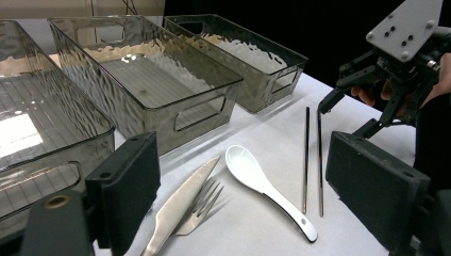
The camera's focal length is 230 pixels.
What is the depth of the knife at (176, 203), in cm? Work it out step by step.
Actual span: about 1.9 cm
Opposite edges: (169, 198), (186, 209)
Span in the image = sqrt((186 - 169)^2 + (209 - 198)^2) = 20 px
Distance from the camera = focal length * actual span / span in the image = 230 * 1.9 / 20 = 21.9 cm
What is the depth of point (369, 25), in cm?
68.3
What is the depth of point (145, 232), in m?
0.209
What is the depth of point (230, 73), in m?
0.332
